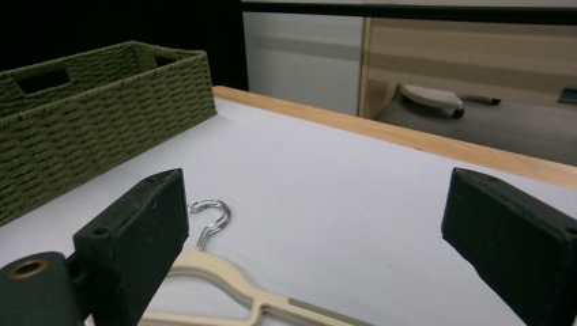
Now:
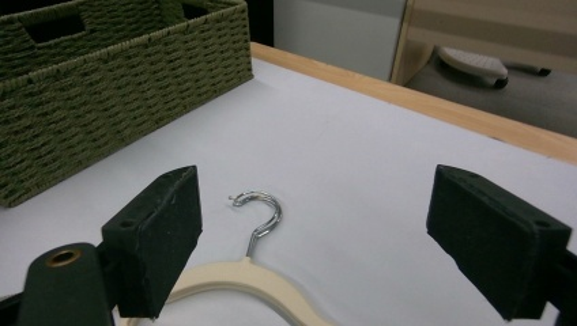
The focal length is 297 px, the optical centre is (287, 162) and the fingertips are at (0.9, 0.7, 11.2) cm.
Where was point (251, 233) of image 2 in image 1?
[202, 230]
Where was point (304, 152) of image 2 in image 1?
[254, 169]
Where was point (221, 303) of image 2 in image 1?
[173, 285]
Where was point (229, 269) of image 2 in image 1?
[181, 257]
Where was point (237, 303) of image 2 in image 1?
[187, 285]
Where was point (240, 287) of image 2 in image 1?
[189, 271]
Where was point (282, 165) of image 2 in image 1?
[235, 179]
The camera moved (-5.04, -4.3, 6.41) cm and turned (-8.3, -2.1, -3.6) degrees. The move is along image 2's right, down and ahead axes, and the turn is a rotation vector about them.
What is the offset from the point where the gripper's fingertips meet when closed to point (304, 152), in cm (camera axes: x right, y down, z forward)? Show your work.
Same point in image 1: (254, 169)
Lens distortion: small
With the camera's turn undone = (254, 169) rotated by (8.3, 2.1, 3.6) degrees = (266, 124)
Shift in x = 266 - 304 = -38 px
Pixels from centre = 266 - 287 = -21 px
Depth = (focal length · move right - pixels from centre · move ahead) / shift = (297 · (-5.04) - (-21) · 6.41) / (-38) = (-1496.88 - (-134.61)) / (-38) = -1362.27 / (-38) = 35.8 cm
Right of the camera = (x - centre x) · depth / focal length = (304 - 287) · 35.8 / 297 = 2.0 cm
Down from the camera = (y - centre y) · depth / focal length = (152 - 162) · 35.8 / 297 = -1.2 cm
From the fingertips = (right, down, depth) - fingertips = (2.0, -1.2, 35.8) - (0.9, 0.7, 11.2) = (1.1, -1.9, 24.6) cm
Is that point where the fingertips would close? no
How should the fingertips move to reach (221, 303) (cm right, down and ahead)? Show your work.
Same point in image 1: (173, 285)
Lens distortion: small
With the camera's turn undone = (173, 285) rotated by (8.3, 2.1, 3.6) degrees = (184, 229)
Shift in y = 229 - 303 = -74 px
Pixels from centre = 229 - 162 = 67 px
Depth = (focal length · move down - pixels from centre · move ahead) / shift = (297 · (-4.3) - 67 · 6.41) / (-74) = (-1277.1 - 429.47) / (-74) = -1706.57 / (-74) = 23.1 cm
Right of the camera = (x - centre x) · depth / focal length = (221 - 287) · 23.1 / 297 = -5.1 cm
Down from the camera = (y - centre y) · depth / focal length = (303 - 162) · 23.1 / 297 = 11.0 cm
From the fingertips = (right, down, depth) - fingertips = (-5.1, 11.0, 23.1) - (0.9, 0.7, 11.2) = (-6.0, 10.3, 11.9) cm
Is that point where the fingertips would close? no
